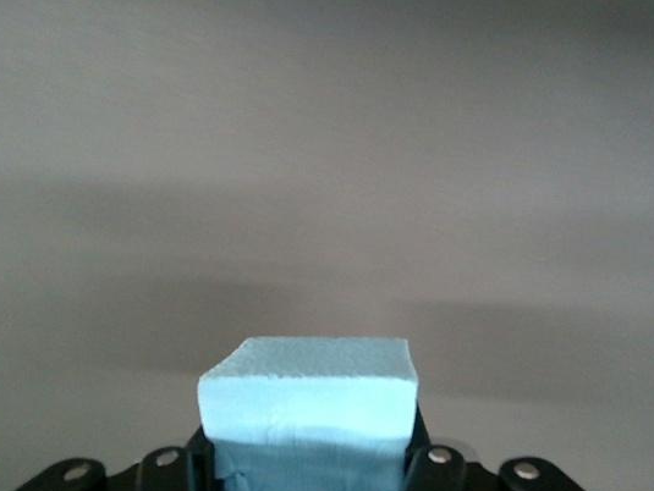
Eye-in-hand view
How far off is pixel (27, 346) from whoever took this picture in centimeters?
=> about 32.2 cm
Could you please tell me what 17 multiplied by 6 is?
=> 17 multiplied by 6 is 102.
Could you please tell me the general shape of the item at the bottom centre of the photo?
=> It is a box-like block with a flat top.
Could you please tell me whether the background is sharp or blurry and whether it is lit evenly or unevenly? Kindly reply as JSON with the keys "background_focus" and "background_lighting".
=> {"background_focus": "blurry", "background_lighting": "uneven"}
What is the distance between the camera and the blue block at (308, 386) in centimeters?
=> about 11.6 cm
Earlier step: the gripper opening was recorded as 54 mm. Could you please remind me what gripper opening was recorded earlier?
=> The recorded gripper opening was 54 mm.
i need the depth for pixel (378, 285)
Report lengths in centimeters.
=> about 29.6 cm
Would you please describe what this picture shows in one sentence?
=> A pale blue, foam-like block sits between black parts with silver screws at the bottom of the view, in front of a plain greyish surface with soft shadows.
